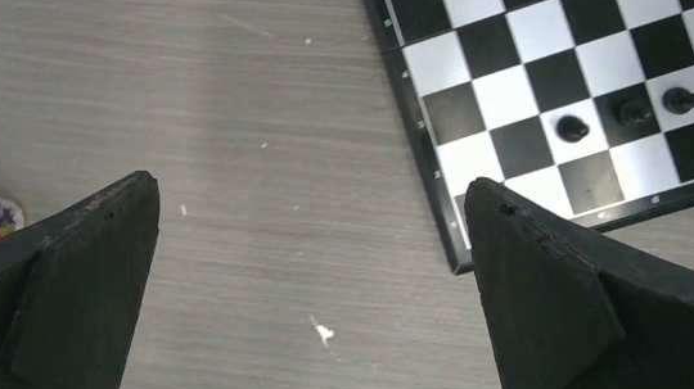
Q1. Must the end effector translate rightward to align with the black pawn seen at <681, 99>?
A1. Yes

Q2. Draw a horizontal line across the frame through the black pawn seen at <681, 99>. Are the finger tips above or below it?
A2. Below

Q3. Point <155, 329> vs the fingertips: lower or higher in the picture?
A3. Lower

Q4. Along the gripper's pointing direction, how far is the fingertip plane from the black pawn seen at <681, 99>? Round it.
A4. 5 inches

